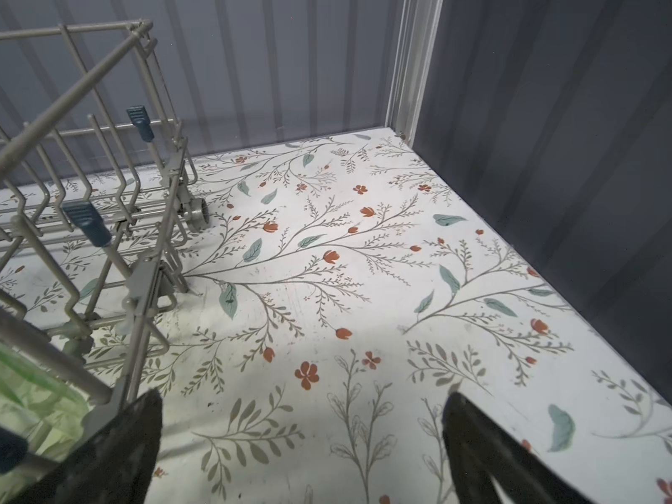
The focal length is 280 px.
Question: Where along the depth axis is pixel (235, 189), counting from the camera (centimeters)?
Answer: about 32.9 centimeters

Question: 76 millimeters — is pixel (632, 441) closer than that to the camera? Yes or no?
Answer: no

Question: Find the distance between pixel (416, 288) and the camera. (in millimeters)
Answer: about 246 millimeters

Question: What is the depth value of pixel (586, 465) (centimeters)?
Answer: about 17.3 centimeters

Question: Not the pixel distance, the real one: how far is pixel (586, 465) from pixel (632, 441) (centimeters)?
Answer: about 3.4 centimeters

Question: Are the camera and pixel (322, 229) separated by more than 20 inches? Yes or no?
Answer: no

